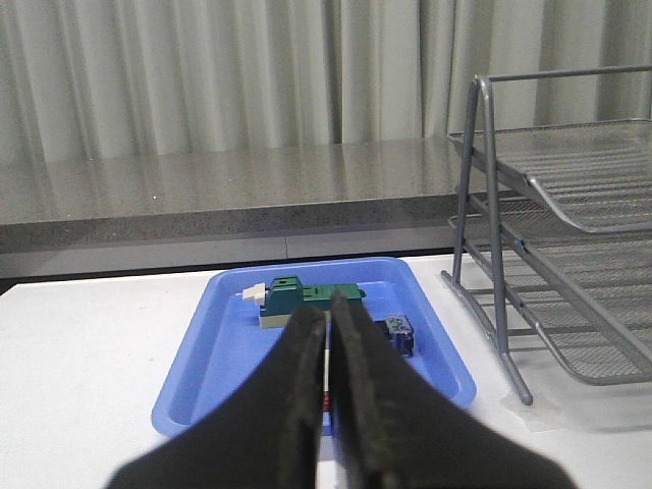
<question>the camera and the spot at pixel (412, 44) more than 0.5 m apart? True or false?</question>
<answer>True.</answer>
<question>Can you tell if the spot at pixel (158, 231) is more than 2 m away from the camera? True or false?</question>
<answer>False.</answer>
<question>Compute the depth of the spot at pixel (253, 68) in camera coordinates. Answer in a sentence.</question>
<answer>The spot at pixel (253, 68) appears at a camera distance of 1.29 m.</answer>
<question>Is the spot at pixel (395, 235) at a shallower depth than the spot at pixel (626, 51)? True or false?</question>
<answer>True.</answer>
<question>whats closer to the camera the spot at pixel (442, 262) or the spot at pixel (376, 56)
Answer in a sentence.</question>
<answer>Of the two, the spot at pixel (442, 262) and the spot at pixel (376, 56), the one nearest the camera is the spot at pixel (442, 262).</answer>
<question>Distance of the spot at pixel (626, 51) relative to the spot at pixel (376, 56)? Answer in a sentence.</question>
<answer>The distance separating the spot at pixel (376, 56) and the spot at pixel (626, 51) is roughly 0.60 m.</answer>
